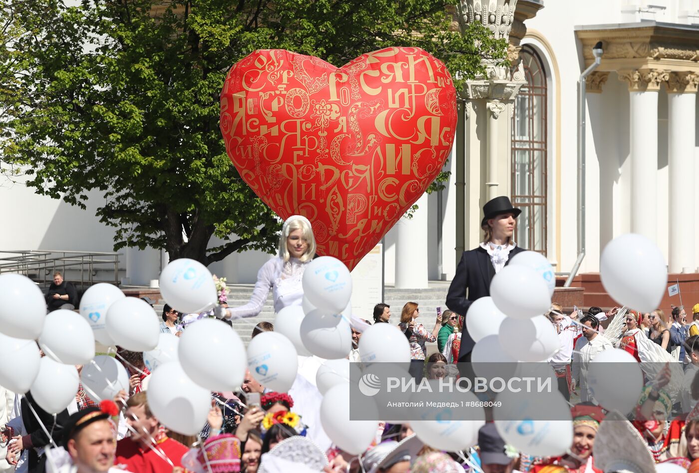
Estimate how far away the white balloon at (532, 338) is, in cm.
1100.0
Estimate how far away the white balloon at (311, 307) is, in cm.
1307.8
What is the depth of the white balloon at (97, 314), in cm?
1285.9
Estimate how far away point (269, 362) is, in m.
11.734
